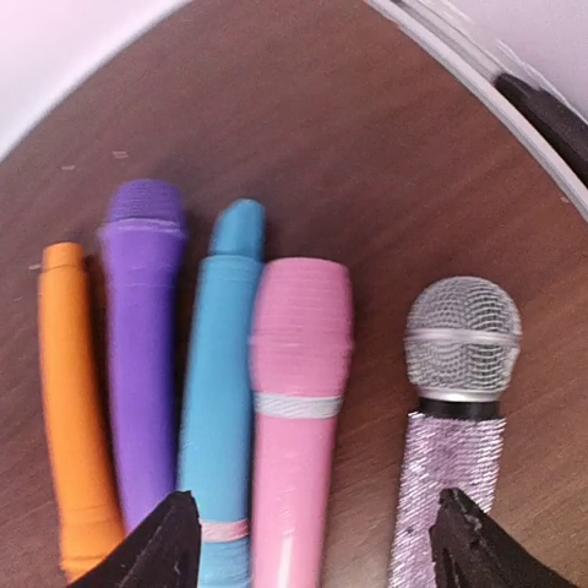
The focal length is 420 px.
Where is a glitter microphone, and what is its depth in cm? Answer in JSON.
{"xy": [464, 321], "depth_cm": 15.7}
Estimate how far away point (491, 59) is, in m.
0.252
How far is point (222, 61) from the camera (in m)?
0.279
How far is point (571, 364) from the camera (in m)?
0.180
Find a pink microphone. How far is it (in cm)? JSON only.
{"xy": [300, 342], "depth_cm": 17.8}
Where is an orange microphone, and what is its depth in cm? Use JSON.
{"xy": [88, 511], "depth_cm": 18.9}
